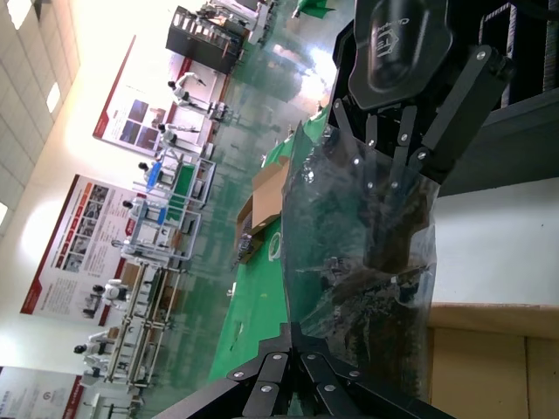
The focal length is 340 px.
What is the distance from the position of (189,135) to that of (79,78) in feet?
8.079

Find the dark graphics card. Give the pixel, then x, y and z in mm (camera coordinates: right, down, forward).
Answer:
(380,332), at (56, 68, 186)

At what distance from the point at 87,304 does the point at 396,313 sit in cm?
734.4

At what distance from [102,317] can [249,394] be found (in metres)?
7.410

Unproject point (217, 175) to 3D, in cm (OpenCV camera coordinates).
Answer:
(-105.8, -56.3, 603.8)

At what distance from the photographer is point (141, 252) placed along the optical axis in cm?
583.2

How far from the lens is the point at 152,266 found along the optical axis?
5.910 metres

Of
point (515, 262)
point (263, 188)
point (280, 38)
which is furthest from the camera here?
point (280, 38)

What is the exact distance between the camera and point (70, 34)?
6.099 m

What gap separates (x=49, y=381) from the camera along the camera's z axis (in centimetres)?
594.6

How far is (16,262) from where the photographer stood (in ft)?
20.054

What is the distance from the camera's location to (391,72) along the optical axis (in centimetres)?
21.5

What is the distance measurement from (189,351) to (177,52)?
589.7 centimetres

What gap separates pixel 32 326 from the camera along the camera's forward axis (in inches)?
239.92

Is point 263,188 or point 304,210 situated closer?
point 304,210

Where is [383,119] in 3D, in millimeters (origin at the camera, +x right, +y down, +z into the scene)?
(72, -60, 232)

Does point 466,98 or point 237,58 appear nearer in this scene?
point 466,98

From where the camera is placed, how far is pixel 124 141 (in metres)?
6.868
